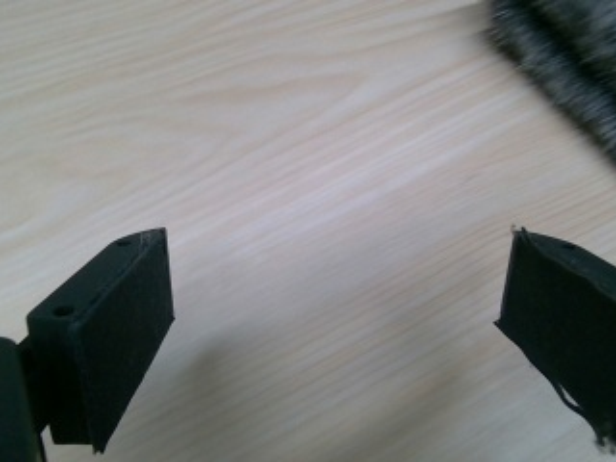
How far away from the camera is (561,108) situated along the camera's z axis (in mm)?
160

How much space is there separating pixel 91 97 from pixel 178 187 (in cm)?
5.8

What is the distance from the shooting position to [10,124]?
15.2 cm

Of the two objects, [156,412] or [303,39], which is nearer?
[156,412]

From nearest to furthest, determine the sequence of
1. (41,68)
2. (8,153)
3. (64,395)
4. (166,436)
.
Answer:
(64,395) → (166,436) → (8,153) → (41,68)

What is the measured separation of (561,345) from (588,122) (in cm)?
11.0

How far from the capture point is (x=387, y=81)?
0.546 ft

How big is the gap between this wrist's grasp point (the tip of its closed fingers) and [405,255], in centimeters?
2.7

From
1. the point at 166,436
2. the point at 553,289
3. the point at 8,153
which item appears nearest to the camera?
the point at 553,289

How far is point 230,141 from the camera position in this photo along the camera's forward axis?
0.492ft

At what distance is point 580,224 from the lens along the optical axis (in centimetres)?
13.6

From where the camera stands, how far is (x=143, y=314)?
7.7cm

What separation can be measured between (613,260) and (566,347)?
69mm

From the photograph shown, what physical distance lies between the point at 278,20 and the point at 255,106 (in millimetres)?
53

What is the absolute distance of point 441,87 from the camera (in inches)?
6.50

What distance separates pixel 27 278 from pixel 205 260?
5.3 centimetres

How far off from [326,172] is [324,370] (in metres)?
0.066

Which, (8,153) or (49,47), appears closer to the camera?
(8,153)

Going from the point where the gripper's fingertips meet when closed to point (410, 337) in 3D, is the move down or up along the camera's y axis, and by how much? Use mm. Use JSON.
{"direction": "down", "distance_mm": 22}

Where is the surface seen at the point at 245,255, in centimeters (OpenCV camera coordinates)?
(-1.9, 0.7, 12.8)

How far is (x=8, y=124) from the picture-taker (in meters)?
0.152

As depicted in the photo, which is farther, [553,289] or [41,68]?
[41,68]

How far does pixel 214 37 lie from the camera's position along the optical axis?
17.8 cm

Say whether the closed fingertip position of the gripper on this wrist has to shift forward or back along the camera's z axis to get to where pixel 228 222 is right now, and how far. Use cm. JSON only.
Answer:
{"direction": "forward", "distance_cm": 2.0}

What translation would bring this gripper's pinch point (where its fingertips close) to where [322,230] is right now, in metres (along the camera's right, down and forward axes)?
(-0.003, -0.008, 0.019)

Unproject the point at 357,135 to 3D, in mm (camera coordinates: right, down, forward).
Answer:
(18, -35, 152)

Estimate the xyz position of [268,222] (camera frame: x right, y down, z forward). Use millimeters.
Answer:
(-13, -3, 134)
